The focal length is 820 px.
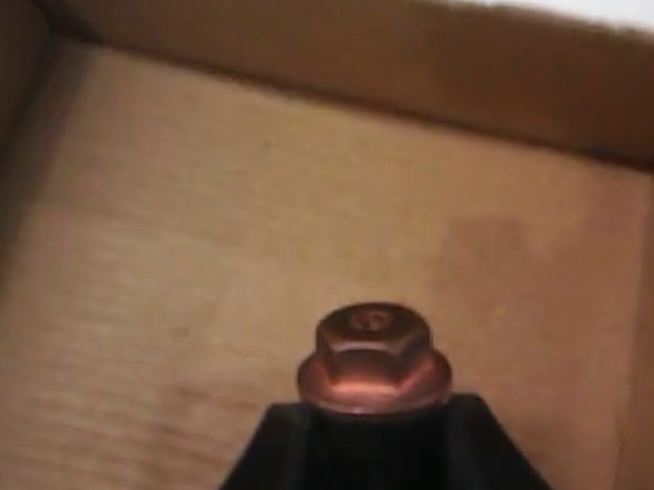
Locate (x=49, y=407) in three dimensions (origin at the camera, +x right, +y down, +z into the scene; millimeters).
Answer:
(-63, 37, 191)

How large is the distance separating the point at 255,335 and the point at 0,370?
58 mm

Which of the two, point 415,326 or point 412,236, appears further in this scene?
point 412,236

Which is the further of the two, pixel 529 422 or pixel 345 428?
pixel 529 422

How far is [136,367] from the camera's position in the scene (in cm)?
19.3

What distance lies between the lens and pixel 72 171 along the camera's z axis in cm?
21.0

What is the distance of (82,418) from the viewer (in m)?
0.190

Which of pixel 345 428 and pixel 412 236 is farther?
pixel 412 236

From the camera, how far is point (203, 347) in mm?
195

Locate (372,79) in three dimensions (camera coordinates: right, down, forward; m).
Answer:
(0.011, -0.040, 0.196)

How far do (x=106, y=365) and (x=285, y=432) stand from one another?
95 mm

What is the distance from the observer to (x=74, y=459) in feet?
0.615

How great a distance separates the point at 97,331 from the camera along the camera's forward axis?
196 mm

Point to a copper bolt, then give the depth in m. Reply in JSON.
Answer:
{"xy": [370, 357], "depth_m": 0.106}

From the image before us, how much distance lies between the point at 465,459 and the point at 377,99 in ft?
0.401

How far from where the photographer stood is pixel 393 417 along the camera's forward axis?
10.3 cm

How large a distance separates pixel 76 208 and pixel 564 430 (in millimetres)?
129

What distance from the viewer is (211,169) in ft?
0.694

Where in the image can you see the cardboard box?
[335, 14]
